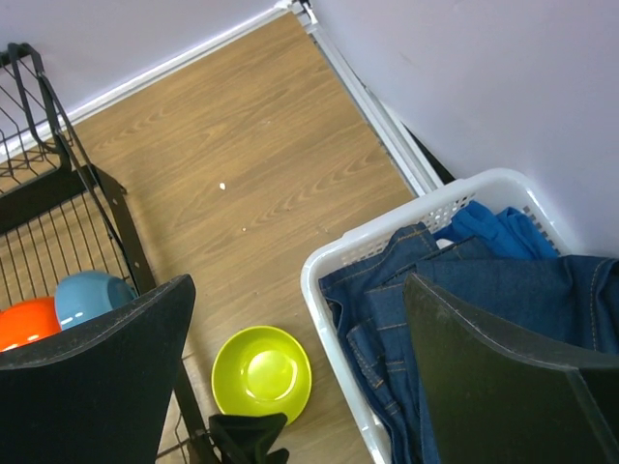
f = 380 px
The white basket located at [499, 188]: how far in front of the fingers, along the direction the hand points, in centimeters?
21.1 centimeters
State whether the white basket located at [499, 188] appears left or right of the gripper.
Right
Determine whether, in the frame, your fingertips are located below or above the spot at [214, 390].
Above
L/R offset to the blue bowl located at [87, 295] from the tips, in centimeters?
Left 23.5 centimeters
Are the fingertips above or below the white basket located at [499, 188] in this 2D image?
Below
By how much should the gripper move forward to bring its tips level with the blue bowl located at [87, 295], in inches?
5.2 inches
